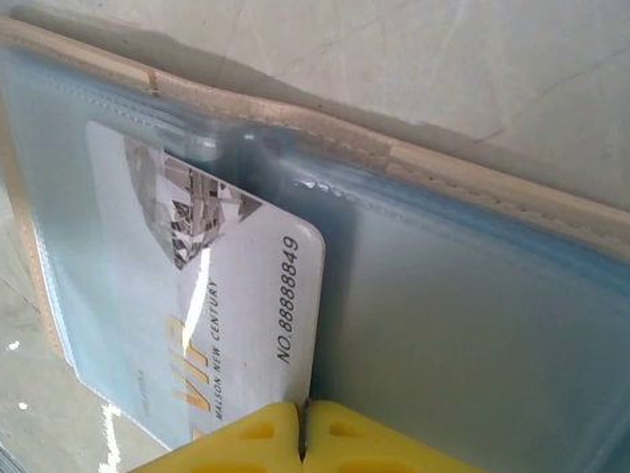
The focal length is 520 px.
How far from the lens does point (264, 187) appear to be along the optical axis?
0.272ft

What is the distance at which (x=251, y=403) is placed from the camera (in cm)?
10.0

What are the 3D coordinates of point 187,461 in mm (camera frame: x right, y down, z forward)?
(-17, 30, 69)

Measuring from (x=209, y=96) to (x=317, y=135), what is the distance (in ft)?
0.069

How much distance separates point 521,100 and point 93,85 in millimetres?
72

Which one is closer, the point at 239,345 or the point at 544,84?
the point at 544,84

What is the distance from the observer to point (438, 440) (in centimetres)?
8.9

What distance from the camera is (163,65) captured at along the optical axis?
9.2cm

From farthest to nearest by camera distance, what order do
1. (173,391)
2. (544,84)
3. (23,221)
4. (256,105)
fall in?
(23,221), (173,391), (256,105), (544,84)

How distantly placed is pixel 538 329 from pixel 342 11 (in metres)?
0.050

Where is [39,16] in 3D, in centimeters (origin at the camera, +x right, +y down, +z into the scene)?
(-5.7, -4.5, 10.4)

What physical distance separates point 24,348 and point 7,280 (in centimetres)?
3.4

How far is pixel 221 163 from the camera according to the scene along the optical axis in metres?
0.082

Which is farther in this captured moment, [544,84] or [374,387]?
[374,387]

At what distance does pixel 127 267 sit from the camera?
0.108 metres

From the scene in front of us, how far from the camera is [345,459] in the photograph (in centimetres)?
7.0

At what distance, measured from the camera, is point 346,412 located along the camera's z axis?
0.084 meters

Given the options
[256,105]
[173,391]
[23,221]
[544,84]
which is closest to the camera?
[544,84]

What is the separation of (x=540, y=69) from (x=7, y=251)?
0.161m

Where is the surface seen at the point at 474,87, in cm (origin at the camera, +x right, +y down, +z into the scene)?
(2.0, -1.9, 6.6)

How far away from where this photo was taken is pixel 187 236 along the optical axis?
90mm

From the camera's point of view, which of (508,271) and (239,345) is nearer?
(508,271)
